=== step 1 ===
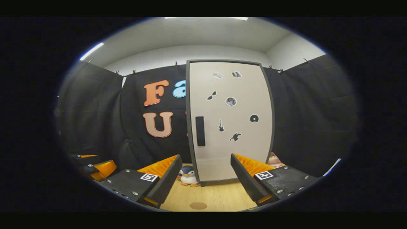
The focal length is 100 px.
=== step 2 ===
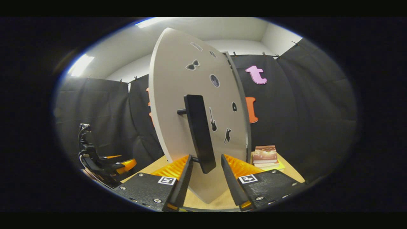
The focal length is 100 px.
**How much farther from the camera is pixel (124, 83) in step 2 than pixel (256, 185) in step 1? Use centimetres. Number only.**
82.0

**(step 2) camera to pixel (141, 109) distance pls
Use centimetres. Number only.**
94.2

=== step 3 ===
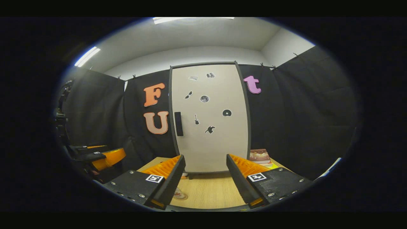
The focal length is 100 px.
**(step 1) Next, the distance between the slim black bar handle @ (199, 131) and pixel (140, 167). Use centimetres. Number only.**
97.3

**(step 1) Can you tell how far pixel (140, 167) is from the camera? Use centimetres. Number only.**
82.1

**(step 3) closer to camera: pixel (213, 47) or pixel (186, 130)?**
pixel (186, 130)

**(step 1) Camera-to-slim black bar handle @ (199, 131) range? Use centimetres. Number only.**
40.3

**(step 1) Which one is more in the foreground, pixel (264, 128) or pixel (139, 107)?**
pixel (264, 128)

